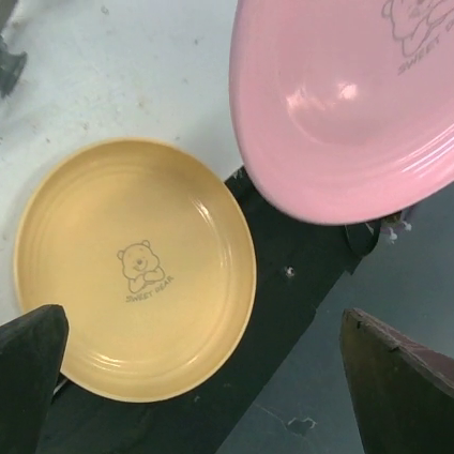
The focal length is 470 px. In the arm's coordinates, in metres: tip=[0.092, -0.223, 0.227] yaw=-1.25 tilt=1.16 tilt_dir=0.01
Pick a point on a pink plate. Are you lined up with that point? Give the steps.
Pink plate: at (386, 88)
Where the gripper would land if it went straight down: (37, 329)
Offset right in the picture ≈ 0.095 m
Offset up in the picture ≈ 0.110 m
Picture right, in the arm's axes = (cos(yaw), sin(yaw)) = (cos(-1.25), sin(-1.25)) = (0.315, -0.949)
Picture up, in the arm's axes = (-sin(yaw), cos(yaw)) = (0.949, 0.315)
Move = offset right * picture right + offset up * picture up = 0.095 * (0.315, -0.949) + 0.110 * (0.949, 0.315) = (0.134, -0.056) m
New position = tip + move = (0.092, -0.223) + (0.134, -0.056) = (0.226, -0.279) m
Length of the move = sqrt(0.134^2 + (-0.056)^2) = 0.145 m
Lined up (within 0.02 m)? 0.145 >= 0.02, so no
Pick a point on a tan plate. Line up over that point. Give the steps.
Tan plate: at (136, 252)
Where the gripper would land if it went straight down: (37, 329)
Offset right in the picture ≈ 0.072 m
Offset up in the picture ≈ 0.064 m
Picture right, in the arm's axes = (cos(yaw), sin(yaw)) = (cos(-1.25), sin(-1.25)) = (0.315, -0.949)
Picture up, in the arm's axes = (-sin(yaw), cos(yaw)) = (0.949, 0.315)
Move = offset right * picture right + offset up * picture up = 0.072 * (0.315, -0.949) + 0.064 * (0.949, 0.315) = (0.083, -0.048) m
New position = tip + move = (0.092, -0.223) + (0.083, -0.048) = (0.175, -0.271) m
Length of the move = sqrt(0.083^2 + (-0.048)^2) = 0.096 m
Lined up to begin with (within 0.02 m)? 0.096 >= 0.02, so no
